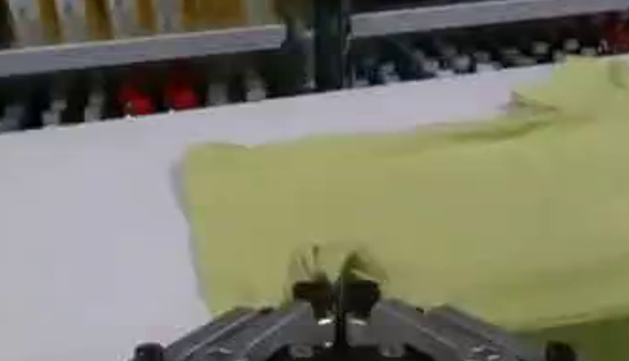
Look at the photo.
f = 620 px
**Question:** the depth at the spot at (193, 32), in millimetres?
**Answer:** That's 987 millimetres.

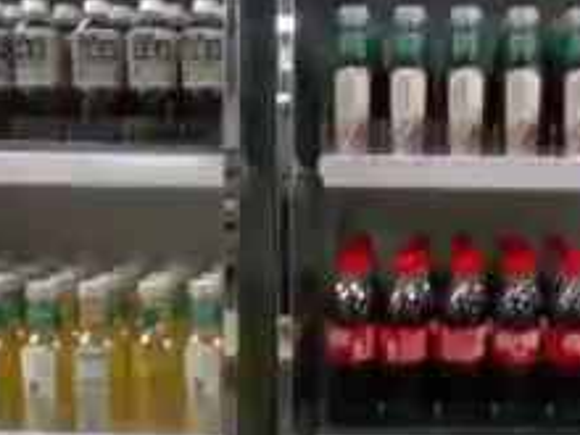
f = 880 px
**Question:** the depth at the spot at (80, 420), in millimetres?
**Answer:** That's 1166 millimetres.

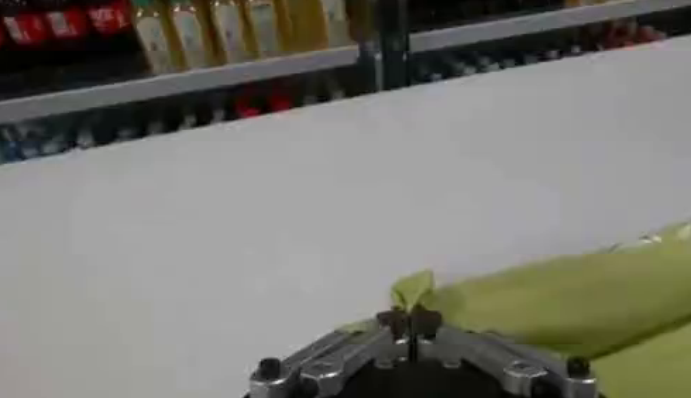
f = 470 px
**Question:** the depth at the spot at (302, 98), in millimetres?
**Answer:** That's 1206 millimetres.

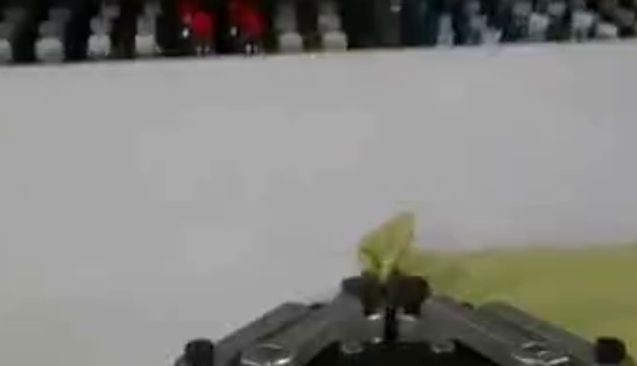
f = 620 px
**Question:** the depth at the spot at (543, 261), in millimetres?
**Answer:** That's 273 millimetres.

